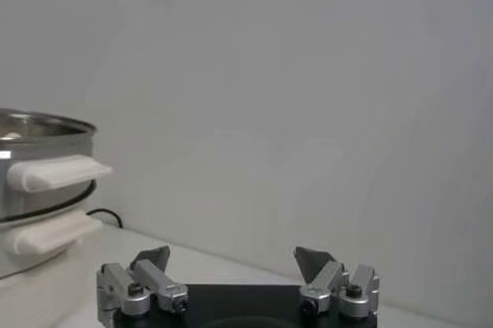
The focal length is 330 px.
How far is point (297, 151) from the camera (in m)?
0.518
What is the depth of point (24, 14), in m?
0.675
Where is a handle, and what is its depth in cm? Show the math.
Location: (36, 175)
Edge pixels: (7, 179), (110, 167)
Size in the image = √((110 - 7)² + (179 - 167)²) = 104 px
True size ≈ 9.3 cm
Depth = focal length × true size / size in the image = 330 × 9.3 / 104 = 29.5 cm
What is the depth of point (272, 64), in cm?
51.2
